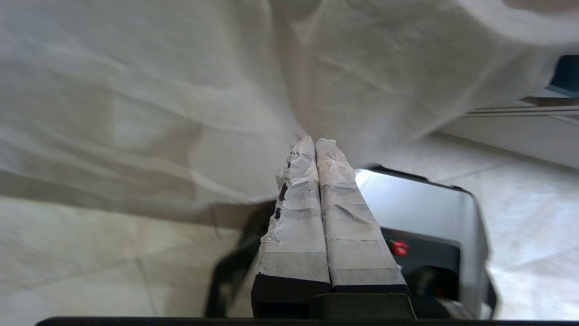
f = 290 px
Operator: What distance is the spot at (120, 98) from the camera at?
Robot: 0.235 m
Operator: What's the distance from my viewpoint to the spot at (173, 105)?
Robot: 0.254 m
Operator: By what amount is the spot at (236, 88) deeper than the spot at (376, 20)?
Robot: 0.055 m
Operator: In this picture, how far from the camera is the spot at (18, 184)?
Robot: 0.594 m
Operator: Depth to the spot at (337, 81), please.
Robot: 0.280 m
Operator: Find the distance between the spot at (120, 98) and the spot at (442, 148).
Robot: 0.774 m
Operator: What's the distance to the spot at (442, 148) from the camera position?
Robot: 0.784 m
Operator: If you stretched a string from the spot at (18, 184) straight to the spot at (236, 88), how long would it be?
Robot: 0.612 m
